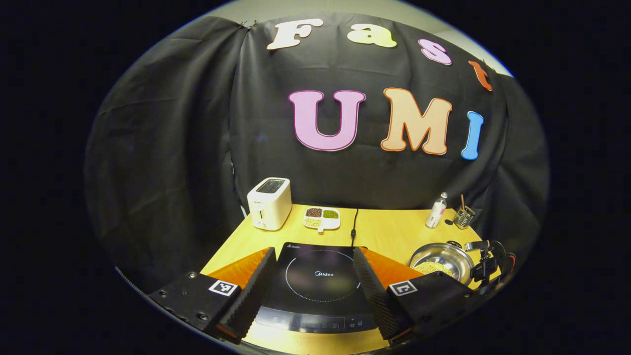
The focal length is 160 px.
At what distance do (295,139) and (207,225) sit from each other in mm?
692

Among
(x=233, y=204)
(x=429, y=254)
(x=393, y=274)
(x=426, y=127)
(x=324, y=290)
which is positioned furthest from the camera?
(x=233, y=204)

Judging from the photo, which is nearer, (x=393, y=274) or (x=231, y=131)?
(x=393, y=274)

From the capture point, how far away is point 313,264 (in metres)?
0.369

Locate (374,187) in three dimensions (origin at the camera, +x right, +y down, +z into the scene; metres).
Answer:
(0.268, 0.036, 0.690)

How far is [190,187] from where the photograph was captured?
0.565m

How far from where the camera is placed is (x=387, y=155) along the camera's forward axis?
61.8cm

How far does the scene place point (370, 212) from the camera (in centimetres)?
70.1

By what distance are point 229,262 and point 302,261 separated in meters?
0.246

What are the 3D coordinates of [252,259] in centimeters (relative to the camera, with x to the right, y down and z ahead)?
(-5.5, 7.6, 11.1)

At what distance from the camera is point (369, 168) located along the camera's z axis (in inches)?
25.85

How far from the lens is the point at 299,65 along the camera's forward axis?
0.531 metres

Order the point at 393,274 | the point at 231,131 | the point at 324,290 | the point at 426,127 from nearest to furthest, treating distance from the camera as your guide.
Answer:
the point at 393,274, the point at 324,290, the point at 426,127, the point at 231,131

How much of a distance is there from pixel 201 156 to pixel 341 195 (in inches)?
28.30

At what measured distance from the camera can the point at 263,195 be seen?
53.7 cm

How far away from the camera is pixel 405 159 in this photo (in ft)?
2.009

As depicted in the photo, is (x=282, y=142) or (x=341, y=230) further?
(x=282, y=142)

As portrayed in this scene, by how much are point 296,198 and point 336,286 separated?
543 millimetres

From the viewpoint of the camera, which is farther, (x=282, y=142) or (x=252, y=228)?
(x=282, y=142)

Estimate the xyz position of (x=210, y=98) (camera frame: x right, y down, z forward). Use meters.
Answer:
(-0.527, -0.463, 0.545)

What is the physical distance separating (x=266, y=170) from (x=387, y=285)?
2.479 ft

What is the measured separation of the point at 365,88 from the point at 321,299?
0.800 meters

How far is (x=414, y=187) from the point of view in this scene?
0.657 meters
